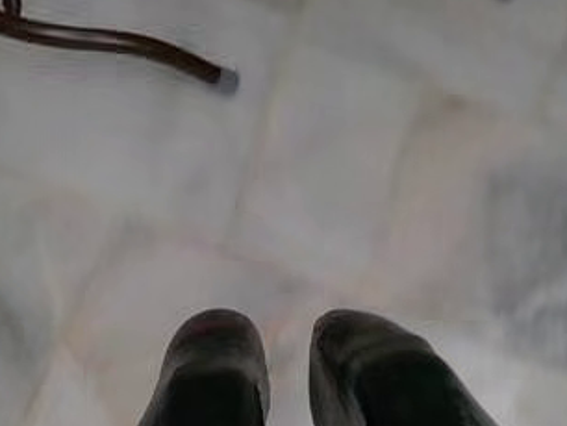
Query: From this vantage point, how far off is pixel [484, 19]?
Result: Close to 88.6 cm.
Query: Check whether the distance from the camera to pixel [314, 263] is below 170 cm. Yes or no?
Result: Yes
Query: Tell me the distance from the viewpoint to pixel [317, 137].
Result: Approximately 81.7 cm.
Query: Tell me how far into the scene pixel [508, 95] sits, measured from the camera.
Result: About 85.3 cm.
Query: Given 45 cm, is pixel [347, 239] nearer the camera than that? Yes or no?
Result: No
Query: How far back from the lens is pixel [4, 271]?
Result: I'd say 73.9 cm.
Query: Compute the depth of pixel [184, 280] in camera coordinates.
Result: 74.0 cm from the camera.
